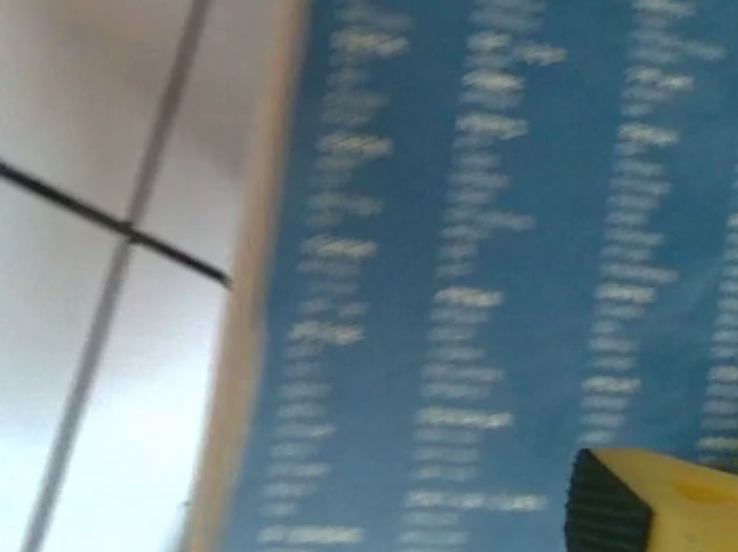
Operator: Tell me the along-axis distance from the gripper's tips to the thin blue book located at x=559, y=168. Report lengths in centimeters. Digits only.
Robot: 6.3
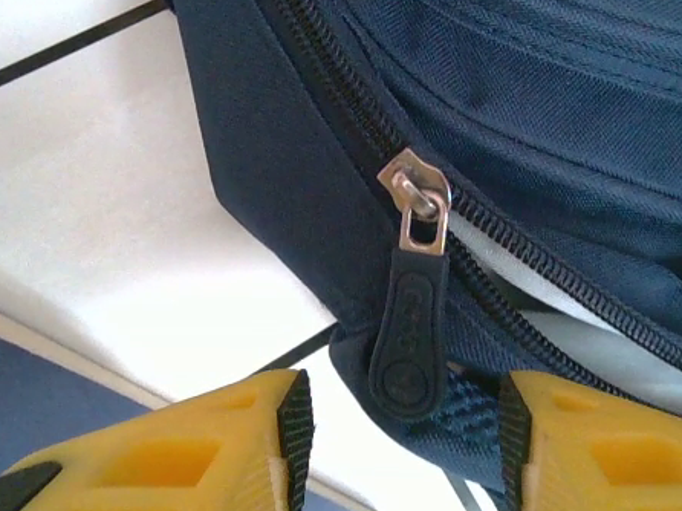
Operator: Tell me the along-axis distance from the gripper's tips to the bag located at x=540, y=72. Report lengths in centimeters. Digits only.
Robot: 8.0
